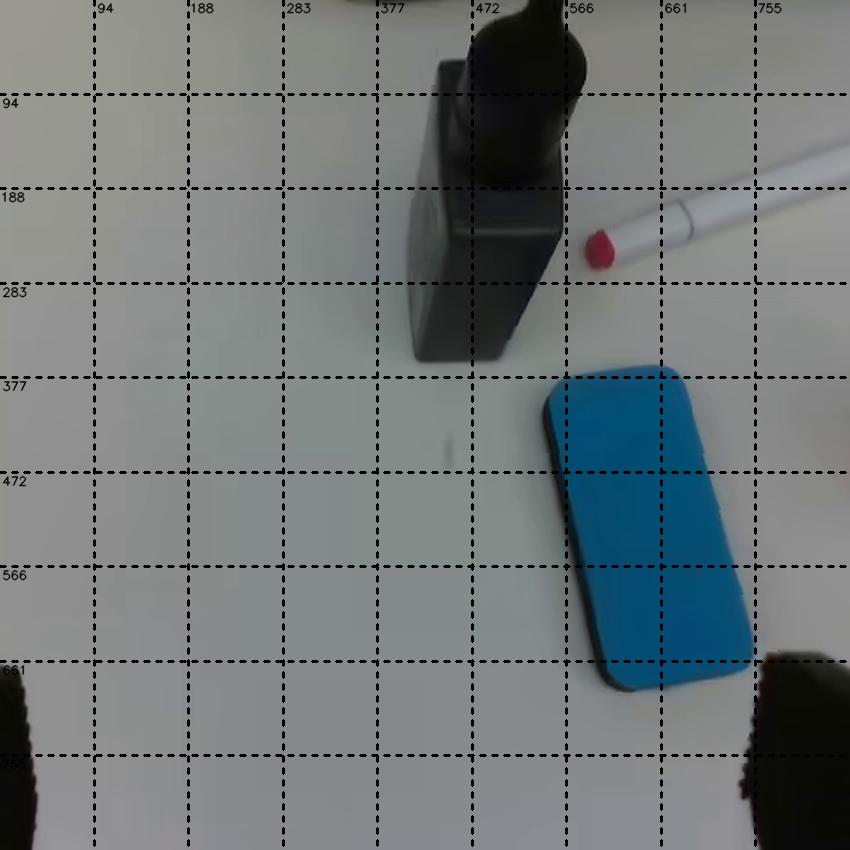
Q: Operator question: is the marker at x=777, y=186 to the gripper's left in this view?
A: No
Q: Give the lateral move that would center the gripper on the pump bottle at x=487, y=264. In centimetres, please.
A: 3.6 to the right
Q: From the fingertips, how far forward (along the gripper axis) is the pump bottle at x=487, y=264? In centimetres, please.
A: 21.7
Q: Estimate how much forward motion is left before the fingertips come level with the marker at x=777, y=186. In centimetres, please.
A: 34.9
